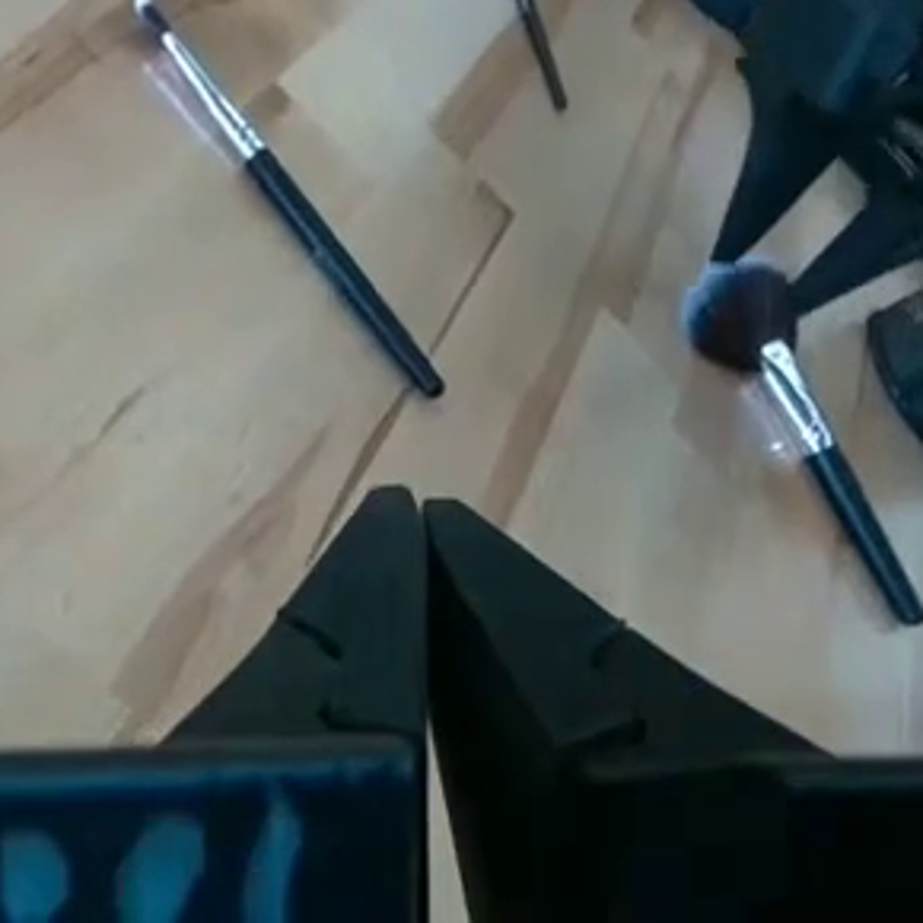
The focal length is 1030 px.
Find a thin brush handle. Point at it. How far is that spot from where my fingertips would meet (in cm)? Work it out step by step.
Where the fingertips would meet: at (432, 540), depth ≈ 11.0 cm
Thin brush handle: at (841, 488), depth ≈ 39.2 cm
Forward = object depth - fingertip depth = 39.2 - 11.0 = 28.2 cm
Right of the fingertips ≈ 18.3 cm
Down from the fingertips ≈ 3.0 cm
Straight-line distance = sqrt(forward^2 + right^2 + down^2) = sqrt(28.2^2 + 18.3^2 + 3.0^2) = 33.8 cm
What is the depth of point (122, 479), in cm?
22.0
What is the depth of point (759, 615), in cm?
33.5
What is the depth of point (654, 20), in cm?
50.0
